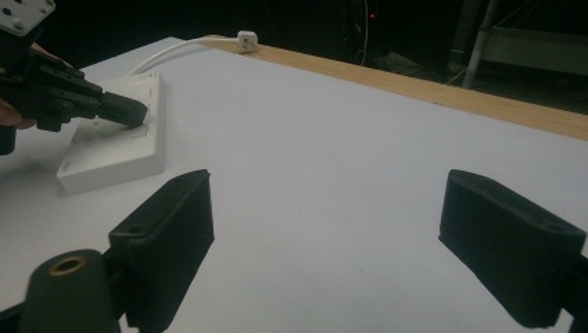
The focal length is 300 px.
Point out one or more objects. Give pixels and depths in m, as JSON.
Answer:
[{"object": "strip", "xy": [114, 157], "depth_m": 0.283}]

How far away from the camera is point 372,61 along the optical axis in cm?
205.1

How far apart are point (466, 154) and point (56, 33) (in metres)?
0.79

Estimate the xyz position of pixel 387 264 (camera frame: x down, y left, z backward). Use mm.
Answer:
(67, -65, -206)

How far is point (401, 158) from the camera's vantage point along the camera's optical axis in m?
0.29

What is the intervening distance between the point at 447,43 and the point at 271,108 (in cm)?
169.0

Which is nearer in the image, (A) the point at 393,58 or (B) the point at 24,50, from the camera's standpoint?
(B) the point at 24,50

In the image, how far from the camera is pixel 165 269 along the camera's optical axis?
6.6 cm

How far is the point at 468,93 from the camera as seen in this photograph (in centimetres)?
41.4

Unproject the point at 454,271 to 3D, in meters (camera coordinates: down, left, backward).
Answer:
(0.070, -0.107, -0.199)

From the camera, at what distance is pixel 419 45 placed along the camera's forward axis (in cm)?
184.2

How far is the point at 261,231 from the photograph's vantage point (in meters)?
0.23

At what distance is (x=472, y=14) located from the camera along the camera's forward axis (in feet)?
5.25

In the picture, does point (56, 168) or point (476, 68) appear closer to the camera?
point (56, 168)

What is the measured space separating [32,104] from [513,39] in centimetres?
168.7

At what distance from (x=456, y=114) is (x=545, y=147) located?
90 millimetres

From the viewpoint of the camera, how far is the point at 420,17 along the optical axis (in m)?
1.77

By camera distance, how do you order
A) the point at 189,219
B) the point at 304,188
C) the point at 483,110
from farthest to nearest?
the point at 483,110
the point at 304,188
the point at 189,219
